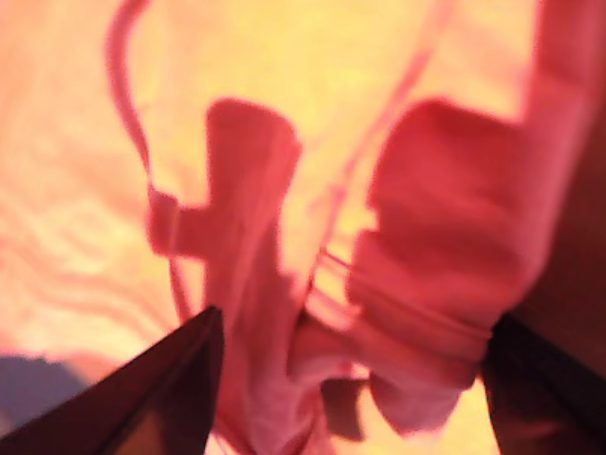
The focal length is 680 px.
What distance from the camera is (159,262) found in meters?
0.168

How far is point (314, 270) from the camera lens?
0.130m

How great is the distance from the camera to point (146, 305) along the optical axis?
17.6 cm

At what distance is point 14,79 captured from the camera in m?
0.171

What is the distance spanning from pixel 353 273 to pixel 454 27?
47 millimetres

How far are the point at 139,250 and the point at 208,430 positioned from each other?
6.1 cm

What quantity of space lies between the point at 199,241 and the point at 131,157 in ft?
0.090

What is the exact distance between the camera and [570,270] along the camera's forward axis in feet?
0.397

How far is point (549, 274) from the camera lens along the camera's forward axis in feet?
0.405

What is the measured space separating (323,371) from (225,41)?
6.7 cm

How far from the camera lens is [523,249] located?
0.378ft

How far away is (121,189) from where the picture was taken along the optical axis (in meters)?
0.166

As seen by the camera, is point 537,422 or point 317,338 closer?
point 537,422

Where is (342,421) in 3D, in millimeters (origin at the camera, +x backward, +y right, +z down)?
(-168, 10, 46)

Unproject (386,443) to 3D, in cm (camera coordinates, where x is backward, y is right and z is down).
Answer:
(-16.3, 2.0, 5.0)

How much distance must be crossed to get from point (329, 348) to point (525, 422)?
0.125 feet

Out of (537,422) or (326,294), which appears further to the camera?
(326,294)

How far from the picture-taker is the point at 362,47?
115 mm

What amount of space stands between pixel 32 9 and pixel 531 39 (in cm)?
11.5

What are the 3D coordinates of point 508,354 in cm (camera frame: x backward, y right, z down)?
(-11.3, 3.4, 2.1)

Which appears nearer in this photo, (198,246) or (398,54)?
(398,54)
